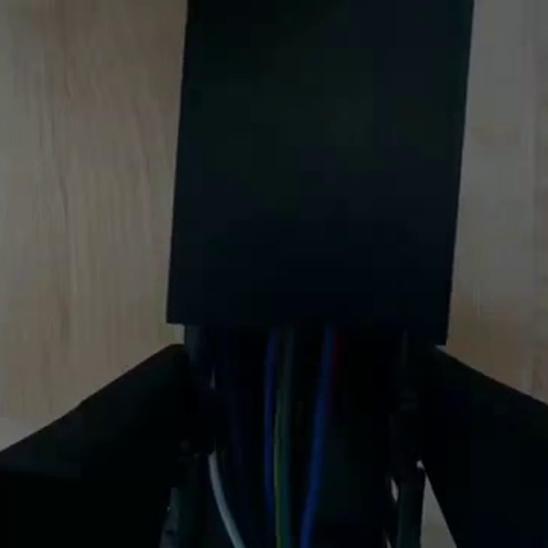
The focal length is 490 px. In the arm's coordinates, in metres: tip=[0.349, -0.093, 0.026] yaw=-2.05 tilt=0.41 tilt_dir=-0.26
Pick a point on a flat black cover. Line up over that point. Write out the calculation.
Flat black cover: pixel (320, 152)
Going straight down, the gripper lands at: (300, 364)
Gap right in the image ≈ 0.004 m
Gap up in the image ≈ 0.042 m
Image right, in the arm's axes = (cos(yaw), sin(yaw)) = (cos(-2.05), sin(-2.05)) = (-0.461, -0.887)
Image up, in the arm's axes = (-sin(yaw), cos(yaw)) = (0.887, -0.461)
Move = gap right × image right + gap up × image up = 0.004 × (-0.461, -0.887) + 0.042 × (0.887, -0.461) = (0.035, -0.023) m
Goal = tip + move = (0.349, -0.093) + (0.035, -0.023) = (0.384, -0.116) m
Distance to move = √(0.035² + (-0.023)²) = 0.042 m
Lined up before moving (within 0.02 m)? 0.042 ≥ 0.02, so no
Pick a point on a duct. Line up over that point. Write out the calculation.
Duct: pixel (198, 379)
Going straight down, the gripper lands at: (300, 364)
Gap right in the image ≈ -0.021 m
Gap up in the image ≈ -0.002 m
Image right, in the arm's axes = (cos(yaw), sin(yaw)) = (cos(-2.05), sin(-2.05)) = (-0.461, -0.887)
Image up, in the arm's axes = (-sin(yaw), cos(yaw)) = (0.887, -0.461)
Move = gap right × image right + gap up × image up = -0.021 × (-0.461, -0.887) + (-0.002) × (0.887, -0.461) = (0.008, 0.020) m
Goal = tip + move = (0.349, -0.093) + (0.008, 0.020) = (0.357, -0.073) m
Distance to move = √(0.008² + 0.020²) = 0.022 m
Lined up before moving (within 0.02 m)? 0.022 ≥ 0.02, so no
